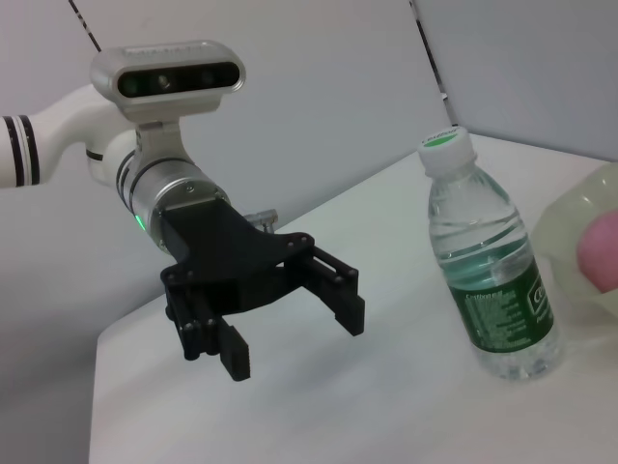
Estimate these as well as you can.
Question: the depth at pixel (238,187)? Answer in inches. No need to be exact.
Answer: Its depth is about 33 inches.

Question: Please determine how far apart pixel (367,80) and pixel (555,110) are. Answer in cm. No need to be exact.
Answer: They're about 27 centimetres apart.

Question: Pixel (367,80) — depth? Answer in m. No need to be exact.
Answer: It's about 0.84 metres away.

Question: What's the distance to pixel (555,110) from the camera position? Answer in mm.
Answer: 665 millimetres or so.

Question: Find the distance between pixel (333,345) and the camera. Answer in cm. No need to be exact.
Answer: Its depth is about 54 centimetres.

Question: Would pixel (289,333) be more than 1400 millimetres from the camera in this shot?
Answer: No.

